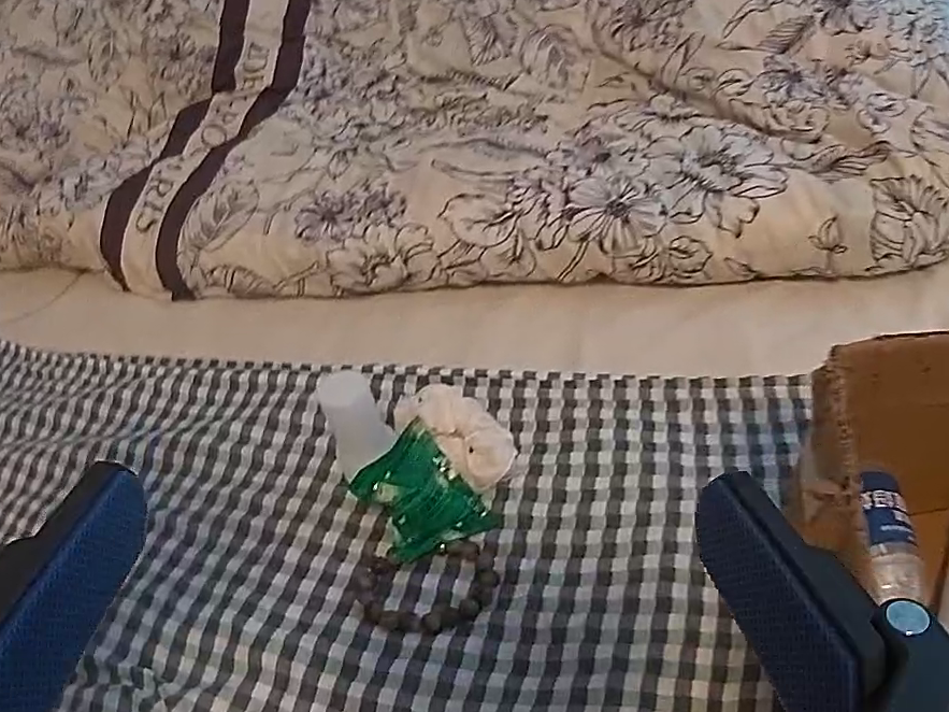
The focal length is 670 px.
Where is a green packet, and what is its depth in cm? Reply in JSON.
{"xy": [433, 506], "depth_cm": 39.9}
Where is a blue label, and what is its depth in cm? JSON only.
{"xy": [881, 496], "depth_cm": 28.0}
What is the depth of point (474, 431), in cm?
43.9
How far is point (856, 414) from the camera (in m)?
0.280
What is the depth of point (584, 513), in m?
0.394
